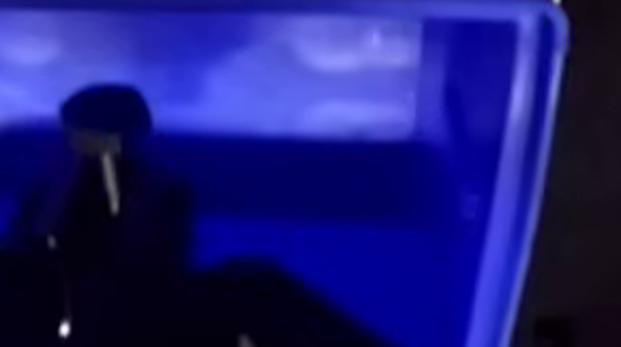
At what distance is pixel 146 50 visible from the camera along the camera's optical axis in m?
0.211

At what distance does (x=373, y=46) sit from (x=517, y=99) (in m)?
0.074

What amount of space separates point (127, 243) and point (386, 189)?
0.102 metres

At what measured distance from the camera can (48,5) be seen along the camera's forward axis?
0.127 meters

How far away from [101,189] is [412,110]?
90mm

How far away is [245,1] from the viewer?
125 mm

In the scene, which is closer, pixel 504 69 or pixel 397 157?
pixel 504 69

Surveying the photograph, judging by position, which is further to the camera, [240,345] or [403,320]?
[403,320]

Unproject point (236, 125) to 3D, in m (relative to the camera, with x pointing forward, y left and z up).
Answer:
(0.220, 0.020, 0.013)

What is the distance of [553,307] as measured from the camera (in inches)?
54.38

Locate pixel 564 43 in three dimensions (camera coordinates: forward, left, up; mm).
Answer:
(127, -41, 20)

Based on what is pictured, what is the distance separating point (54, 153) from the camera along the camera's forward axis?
0.750 ft

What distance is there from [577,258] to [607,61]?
358 mm

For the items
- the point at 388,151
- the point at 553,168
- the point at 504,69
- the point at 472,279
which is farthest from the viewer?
the point at 553,168

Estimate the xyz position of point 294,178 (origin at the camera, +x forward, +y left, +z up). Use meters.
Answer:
(0.226, 0.004, -0.001)

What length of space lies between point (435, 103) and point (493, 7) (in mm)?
85

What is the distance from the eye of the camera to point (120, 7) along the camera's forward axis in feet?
0.414

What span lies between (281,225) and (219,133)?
0.031 metres

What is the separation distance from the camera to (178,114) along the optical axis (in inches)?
8.65

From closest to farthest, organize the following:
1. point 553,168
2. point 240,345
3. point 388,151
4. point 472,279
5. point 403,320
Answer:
point 240,345 < point 472,279 < point 403,320 < point 388,151 < point 553,168

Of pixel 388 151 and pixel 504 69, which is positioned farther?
pixel 388 151

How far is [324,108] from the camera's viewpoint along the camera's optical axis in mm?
216

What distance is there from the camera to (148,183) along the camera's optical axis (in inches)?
6.38
